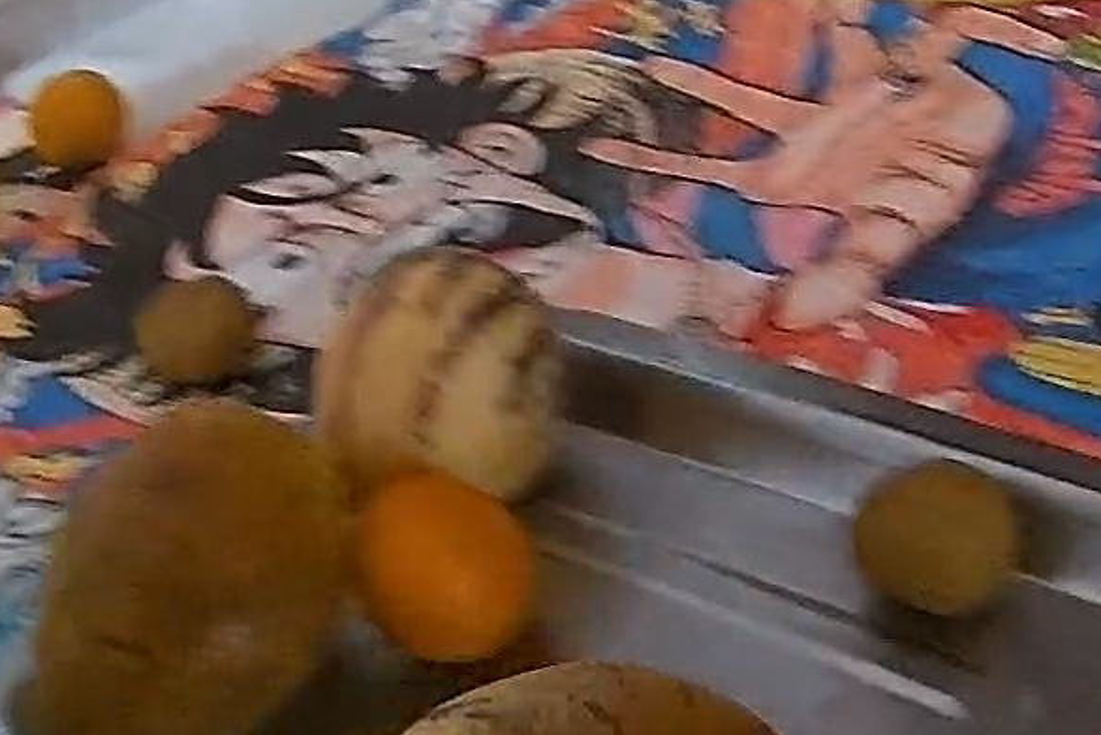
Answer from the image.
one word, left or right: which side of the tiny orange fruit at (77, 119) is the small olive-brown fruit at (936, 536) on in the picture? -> Right
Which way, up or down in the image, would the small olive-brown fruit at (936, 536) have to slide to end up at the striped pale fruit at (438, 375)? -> Up
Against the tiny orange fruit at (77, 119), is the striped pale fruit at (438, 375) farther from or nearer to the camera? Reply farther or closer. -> Closer
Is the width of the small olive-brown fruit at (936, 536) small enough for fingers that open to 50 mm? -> Yes
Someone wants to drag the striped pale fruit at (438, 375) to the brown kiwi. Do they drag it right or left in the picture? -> Left
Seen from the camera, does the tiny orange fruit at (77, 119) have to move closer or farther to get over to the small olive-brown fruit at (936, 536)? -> Closer
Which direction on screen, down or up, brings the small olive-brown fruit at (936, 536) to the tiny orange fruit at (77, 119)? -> Up
